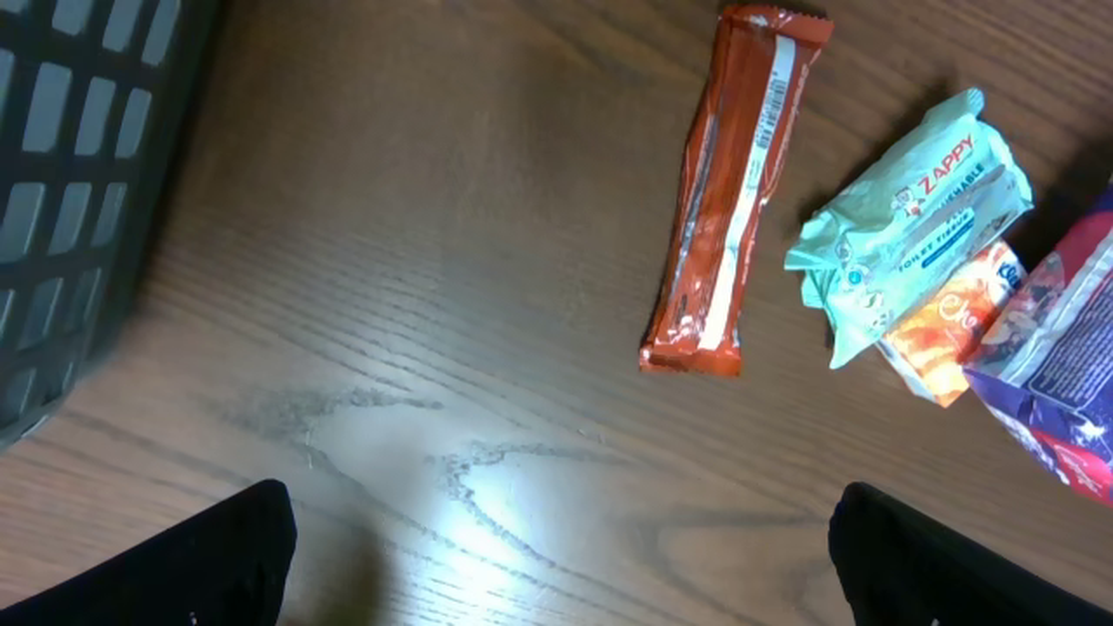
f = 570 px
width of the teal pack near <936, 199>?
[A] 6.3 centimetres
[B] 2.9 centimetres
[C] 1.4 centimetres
[A] 6.3 centimetres
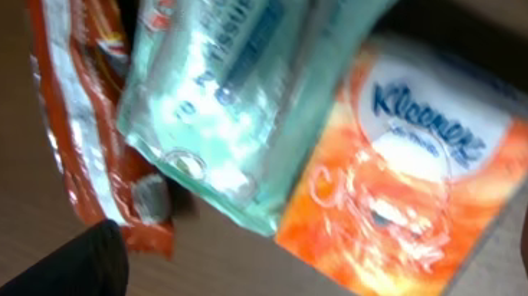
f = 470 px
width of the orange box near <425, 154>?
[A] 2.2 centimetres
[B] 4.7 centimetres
[B] 4.7 centimetres
